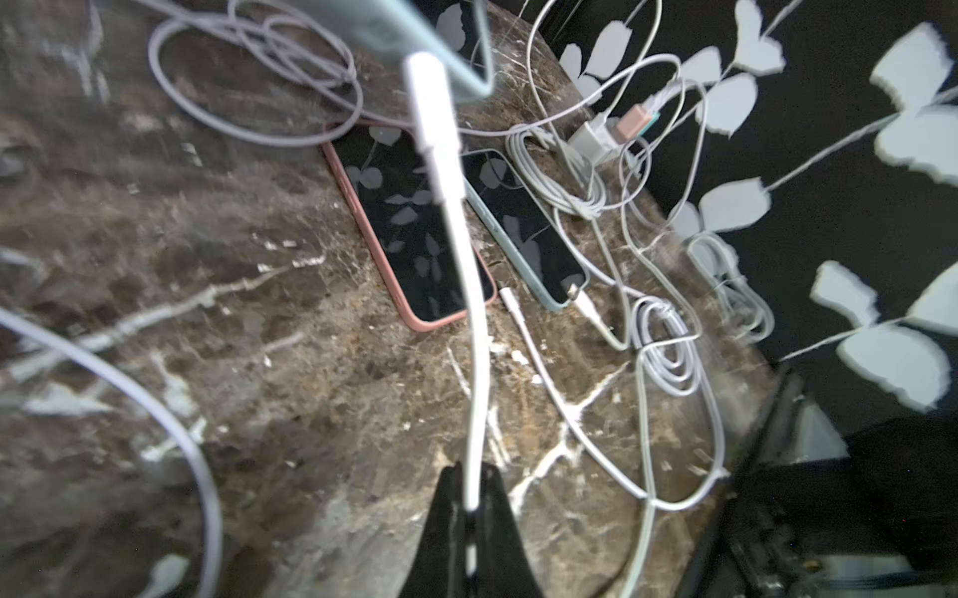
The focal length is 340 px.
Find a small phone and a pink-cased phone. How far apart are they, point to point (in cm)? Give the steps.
Small phone: at (507, 208), depth ≈ 29.0 cm
Pink-cased phone: at (414, 322), depth ≈ 19.3 cm
Offset across the image ≈ 10.5 cm
Depth offset = 29.0 - 19.3 = 9.7 cm
Straight-line distance = √(offset across the image² + depth offset²) = √(10.5² + 9.7²) = 14.3 cm
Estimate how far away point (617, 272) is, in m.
0.359
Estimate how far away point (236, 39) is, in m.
0.225
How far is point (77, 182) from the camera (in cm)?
13.9
